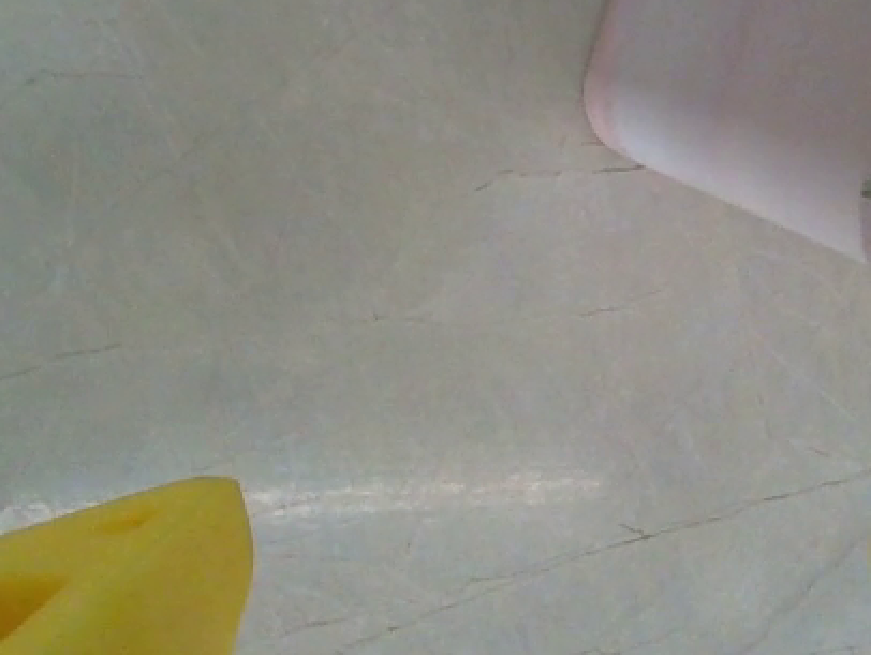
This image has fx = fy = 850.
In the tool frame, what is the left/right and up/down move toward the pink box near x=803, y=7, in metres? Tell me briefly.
It's 0.027 m to the right and 0.051 m up.
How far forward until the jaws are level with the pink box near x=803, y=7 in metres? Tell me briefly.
0.026 m ahead.
